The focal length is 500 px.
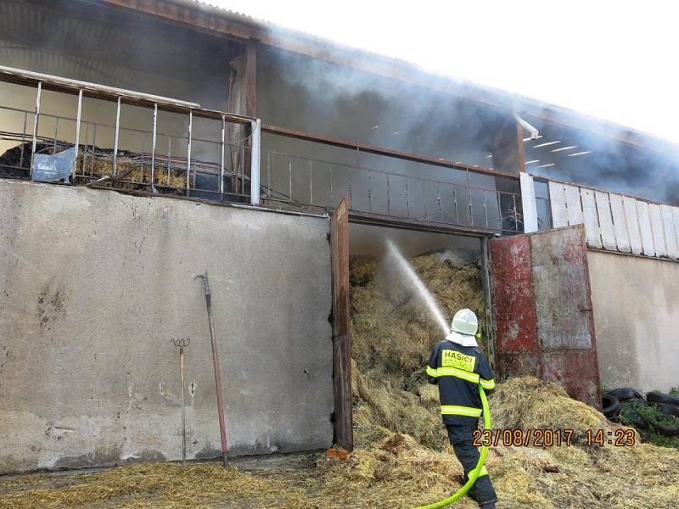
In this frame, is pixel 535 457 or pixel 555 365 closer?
pixel 535 457

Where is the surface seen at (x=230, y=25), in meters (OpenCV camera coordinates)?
(-1.65, -3.47, 7.64)

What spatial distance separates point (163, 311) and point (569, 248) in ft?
20.0

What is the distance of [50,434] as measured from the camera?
16.5 feet

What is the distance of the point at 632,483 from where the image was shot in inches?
208

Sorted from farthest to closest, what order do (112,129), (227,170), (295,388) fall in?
(112,129) → (227,170) → (295,388)

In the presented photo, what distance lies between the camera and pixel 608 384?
884 centimetres

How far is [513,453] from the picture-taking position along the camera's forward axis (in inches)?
231

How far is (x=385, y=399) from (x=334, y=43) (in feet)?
18.5

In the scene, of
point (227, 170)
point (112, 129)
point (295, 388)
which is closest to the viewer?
point (295, 388)

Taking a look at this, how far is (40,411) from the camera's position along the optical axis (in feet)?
16.5

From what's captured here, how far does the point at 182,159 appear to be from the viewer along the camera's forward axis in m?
7.32

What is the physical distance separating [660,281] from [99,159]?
10.6 meters

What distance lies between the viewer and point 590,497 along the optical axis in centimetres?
477

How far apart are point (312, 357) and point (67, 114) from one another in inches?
267

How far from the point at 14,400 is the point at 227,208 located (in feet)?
9.96

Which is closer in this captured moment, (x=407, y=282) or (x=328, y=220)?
(x=328, y=220)

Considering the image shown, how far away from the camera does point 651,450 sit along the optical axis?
20.8 ft

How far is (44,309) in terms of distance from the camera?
5246 millimetres

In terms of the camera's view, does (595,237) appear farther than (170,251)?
Yes

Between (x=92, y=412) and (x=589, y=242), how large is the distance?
8.83m

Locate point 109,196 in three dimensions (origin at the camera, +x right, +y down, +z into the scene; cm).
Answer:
(-262, -66, 577)

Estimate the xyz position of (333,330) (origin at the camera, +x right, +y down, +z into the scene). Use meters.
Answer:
(-0.08, 0.99, 6.59)
